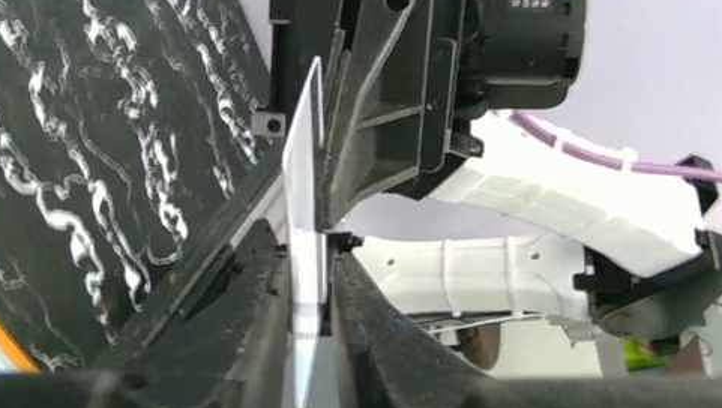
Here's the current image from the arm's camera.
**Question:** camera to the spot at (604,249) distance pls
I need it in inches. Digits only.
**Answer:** 17.8

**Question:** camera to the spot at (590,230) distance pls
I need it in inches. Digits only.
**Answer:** 17.1

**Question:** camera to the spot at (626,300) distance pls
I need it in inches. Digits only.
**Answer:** 19.0

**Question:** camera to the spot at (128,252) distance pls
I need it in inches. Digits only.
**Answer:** 21.0

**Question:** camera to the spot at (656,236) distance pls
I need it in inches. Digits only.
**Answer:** 17.0

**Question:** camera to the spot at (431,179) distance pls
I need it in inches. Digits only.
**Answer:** 15.7

